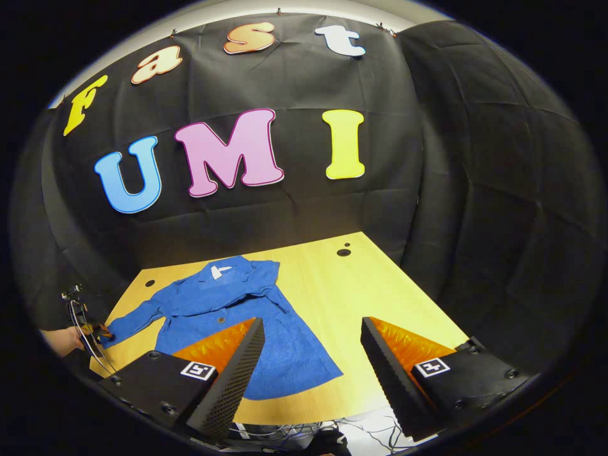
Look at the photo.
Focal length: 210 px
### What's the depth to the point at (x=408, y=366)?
2.7 in.

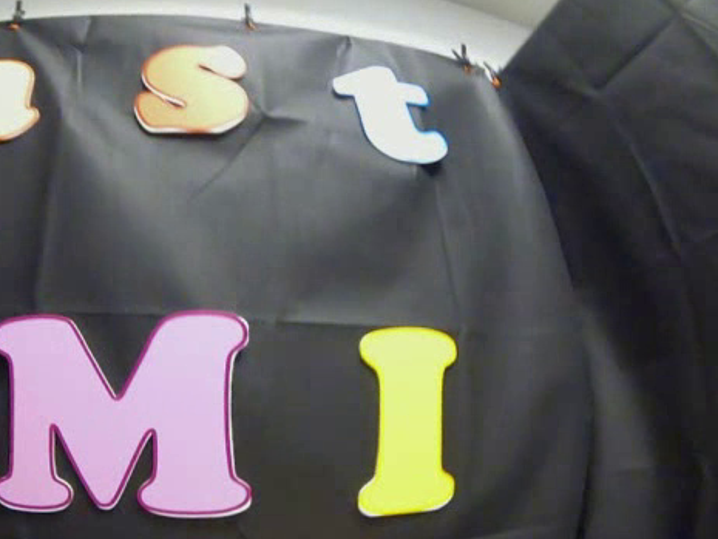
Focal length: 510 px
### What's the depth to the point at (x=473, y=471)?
28.5 in.

